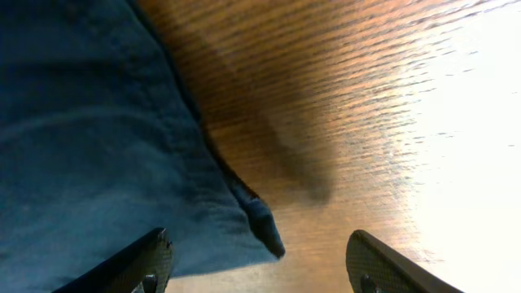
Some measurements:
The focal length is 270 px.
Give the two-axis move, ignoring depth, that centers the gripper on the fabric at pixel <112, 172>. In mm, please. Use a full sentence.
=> Lining the jaws up with the fabric at pixel <112, 172> requires a translation of 62 millimetres to the left and 15 millimetres up.
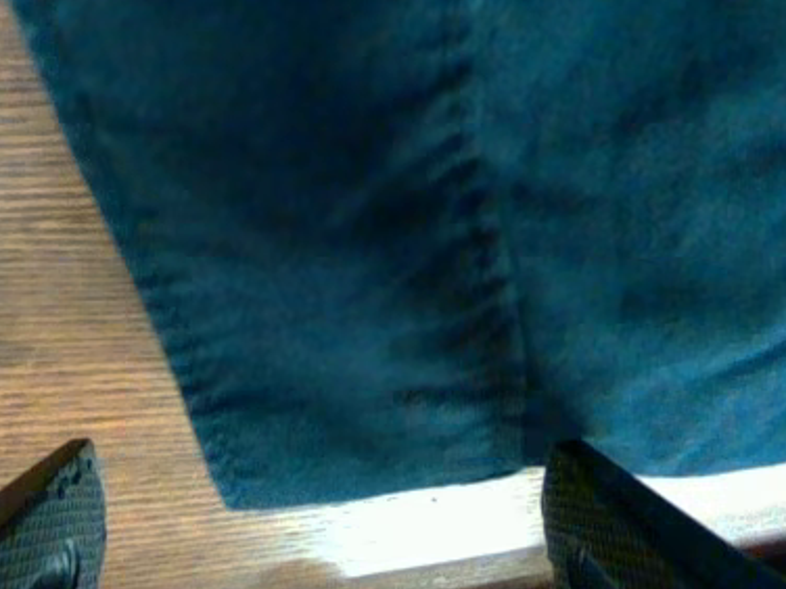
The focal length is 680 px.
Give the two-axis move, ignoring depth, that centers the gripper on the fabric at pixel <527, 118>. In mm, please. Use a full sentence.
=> Lining the jaws up with the fabric at pixel <527, 118> requires a translation of 30 millimetres to the right and 44 millimetres up.
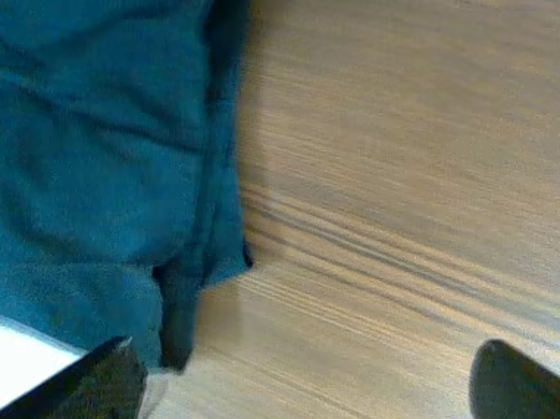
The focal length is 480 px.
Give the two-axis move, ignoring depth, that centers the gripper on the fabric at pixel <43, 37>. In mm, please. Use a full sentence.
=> Lining the jaws up with the fabric at pixel <43, 37> requires a translation of 186 millimetres to the left and 29 millimetres up.
